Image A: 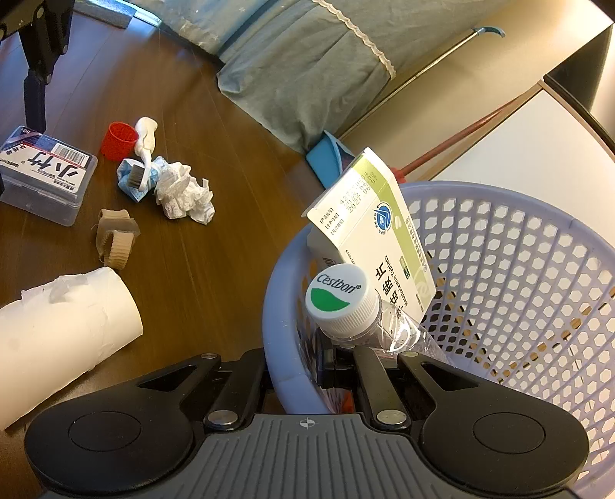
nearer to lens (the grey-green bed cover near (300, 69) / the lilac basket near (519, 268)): lilac basket
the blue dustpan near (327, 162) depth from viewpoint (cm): 71
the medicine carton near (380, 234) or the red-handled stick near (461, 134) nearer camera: medicine carton
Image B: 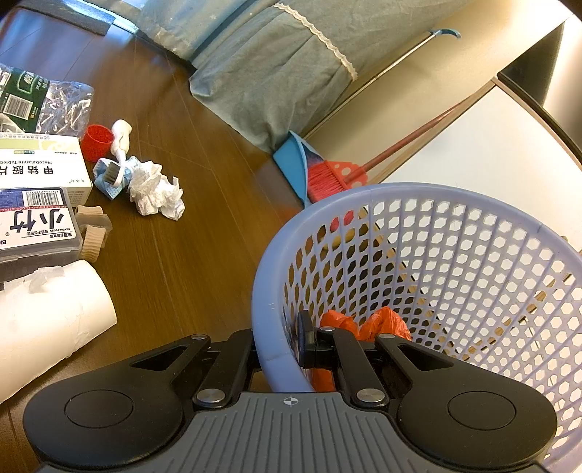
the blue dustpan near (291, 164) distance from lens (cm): 72
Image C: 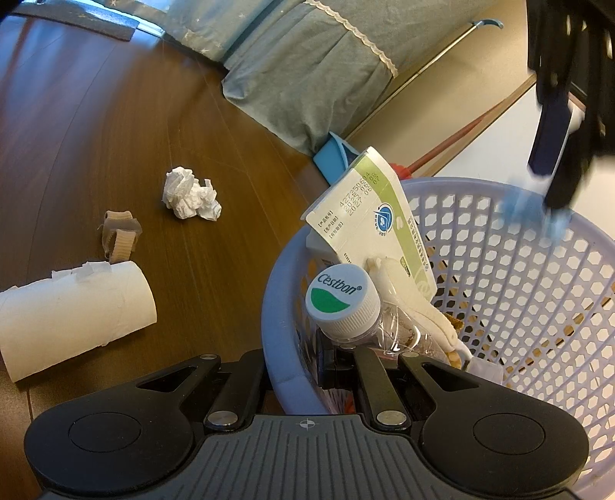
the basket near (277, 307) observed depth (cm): 11
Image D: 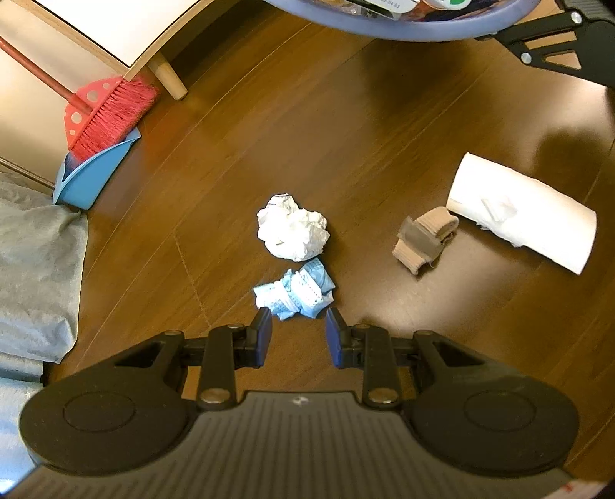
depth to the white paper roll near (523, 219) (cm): 13
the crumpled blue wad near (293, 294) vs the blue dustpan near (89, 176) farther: blue dustpan
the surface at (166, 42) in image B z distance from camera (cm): 59
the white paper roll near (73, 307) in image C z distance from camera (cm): 12
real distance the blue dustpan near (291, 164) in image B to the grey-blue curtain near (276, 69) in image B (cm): 28
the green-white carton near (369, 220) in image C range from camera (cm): 16
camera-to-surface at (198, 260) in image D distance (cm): 28
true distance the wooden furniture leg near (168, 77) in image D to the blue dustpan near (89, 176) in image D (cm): 28
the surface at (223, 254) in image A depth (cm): 27
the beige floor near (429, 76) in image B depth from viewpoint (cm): 73
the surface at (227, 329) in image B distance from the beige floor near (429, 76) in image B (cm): 105
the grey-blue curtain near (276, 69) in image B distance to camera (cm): 60
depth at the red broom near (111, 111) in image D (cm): 47
